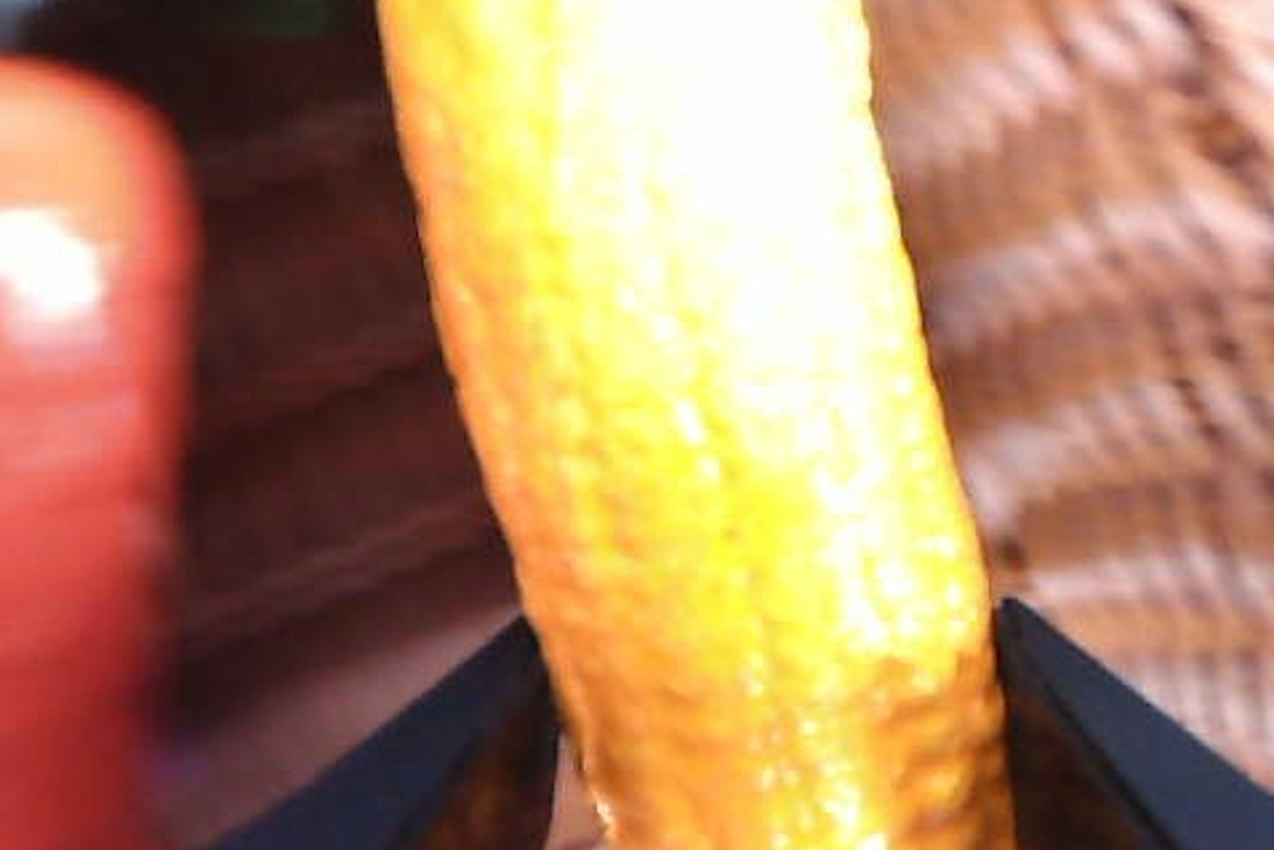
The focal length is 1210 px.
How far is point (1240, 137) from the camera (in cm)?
12.0
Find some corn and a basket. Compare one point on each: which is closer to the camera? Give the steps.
Corn: pixel (696, 425), depth ≈ 9.4 cm
Basket: pixel (1163, 318), depth ≈ 13.1 cm
Comparison: 9.4 < 13.1
Closer: corn
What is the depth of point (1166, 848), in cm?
7.8
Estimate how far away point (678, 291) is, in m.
0.09
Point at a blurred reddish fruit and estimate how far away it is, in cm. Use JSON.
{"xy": [30, 504], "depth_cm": 9.8}
